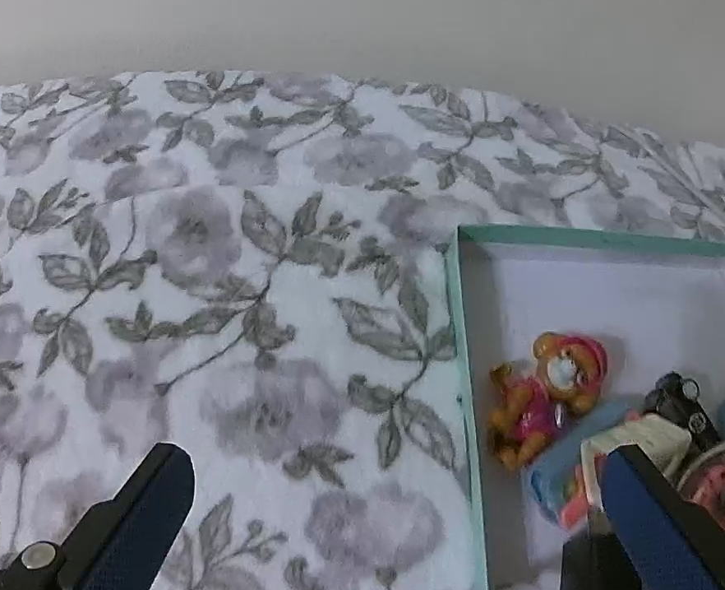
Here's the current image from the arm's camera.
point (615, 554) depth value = 18.7 centimeters
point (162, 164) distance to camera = 35.9 centimeters
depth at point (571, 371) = 23.9 centimeters
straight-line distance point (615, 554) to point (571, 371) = 9.5 centimeters
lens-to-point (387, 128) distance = 38.2 centimeters
